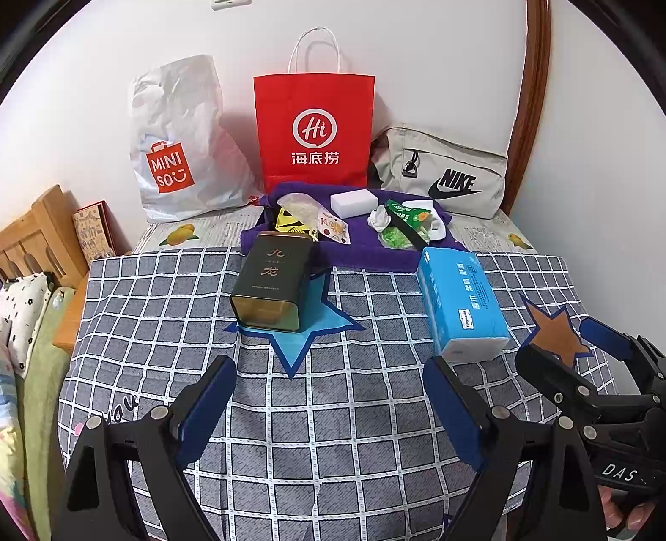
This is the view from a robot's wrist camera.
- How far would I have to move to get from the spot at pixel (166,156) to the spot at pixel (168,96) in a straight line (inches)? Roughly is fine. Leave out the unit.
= 4
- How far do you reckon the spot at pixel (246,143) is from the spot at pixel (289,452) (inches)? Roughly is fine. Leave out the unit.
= 25
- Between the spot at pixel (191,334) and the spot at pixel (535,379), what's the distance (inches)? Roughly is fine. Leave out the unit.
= 14
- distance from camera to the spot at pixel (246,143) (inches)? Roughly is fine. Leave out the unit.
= 22
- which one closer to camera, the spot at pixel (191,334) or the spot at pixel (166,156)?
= spot at pixel (191,334)
